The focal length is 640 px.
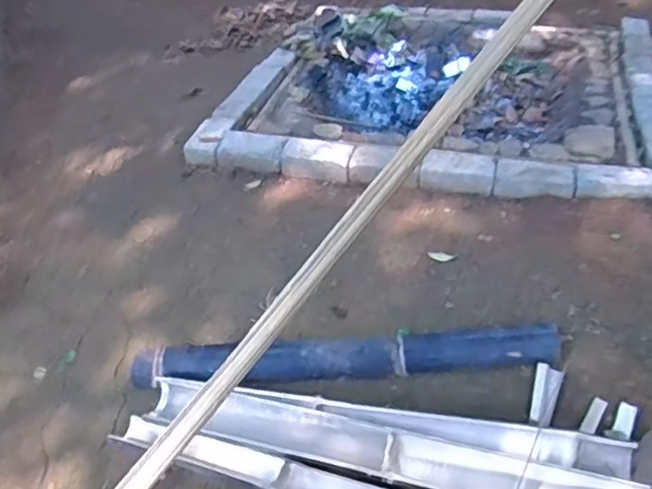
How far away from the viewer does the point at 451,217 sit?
187.1cm

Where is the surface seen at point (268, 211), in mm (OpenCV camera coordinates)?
(-171, -97, 1926)

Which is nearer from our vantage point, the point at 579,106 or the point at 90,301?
the point at 90,301

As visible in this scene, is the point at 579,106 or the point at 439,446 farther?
the point at 579,106

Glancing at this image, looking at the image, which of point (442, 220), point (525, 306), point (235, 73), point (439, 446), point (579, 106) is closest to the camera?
point (439, 446)

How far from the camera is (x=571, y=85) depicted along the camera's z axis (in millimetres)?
2587

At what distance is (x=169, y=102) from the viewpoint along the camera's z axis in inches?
101.84

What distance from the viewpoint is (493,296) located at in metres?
1.606

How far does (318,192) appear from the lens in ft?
6.599

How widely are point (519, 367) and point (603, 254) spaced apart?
1.602ft

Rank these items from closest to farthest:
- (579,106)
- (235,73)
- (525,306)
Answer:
1. (525,306)
2. (579,106)
3. (235,73)

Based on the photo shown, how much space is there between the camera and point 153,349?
1445 millimetres

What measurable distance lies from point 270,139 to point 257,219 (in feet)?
1.115

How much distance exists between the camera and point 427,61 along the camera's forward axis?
2.805 metres

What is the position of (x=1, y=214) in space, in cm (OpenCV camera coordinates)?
(-105.4, -9.8, 209.1)

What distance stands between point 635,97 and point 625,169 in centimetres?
64.8

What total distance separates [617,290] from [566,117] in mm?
1018

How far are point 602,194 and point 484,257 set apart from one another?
42.4cm

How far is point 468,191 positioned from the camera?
1.955 metres

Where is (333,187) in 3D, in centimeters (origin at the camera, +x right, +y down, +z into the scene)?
(2.5, -18.1, 202.8)

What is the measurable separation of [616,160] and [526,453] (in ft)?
4.153

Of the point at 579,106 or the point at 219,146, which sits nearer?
the point at 219,146

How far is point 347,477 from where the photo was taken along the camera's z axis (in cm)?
117.3
